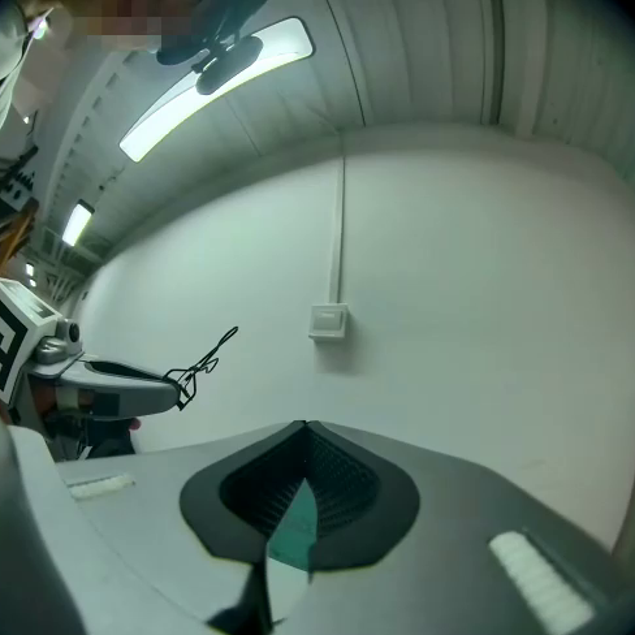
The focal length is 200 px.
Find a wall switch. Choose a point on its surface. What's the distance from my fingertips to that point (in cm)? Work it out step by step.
Where the fingertips would meet: pixel (298, 419), depth ≈ 10.7 cm
Wall switch: pixel (329, 319), depth ≈ 44.5 cm
Forward = object depth - fingertip depth = 44.5 - 10.7 = 33.8 cm
Right of the fingertips ≈ 5.0 cm
Down from the fingertips ≈ -7.1 cm
Distance = √(forward² + right² + down²) = √(33.8² + 5.0² + (-7.1)²) = 34.9 cm
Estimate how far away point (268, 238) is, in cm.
68.3
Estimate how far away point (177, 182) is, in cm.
123.1
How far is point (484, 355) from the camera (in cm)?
34.3
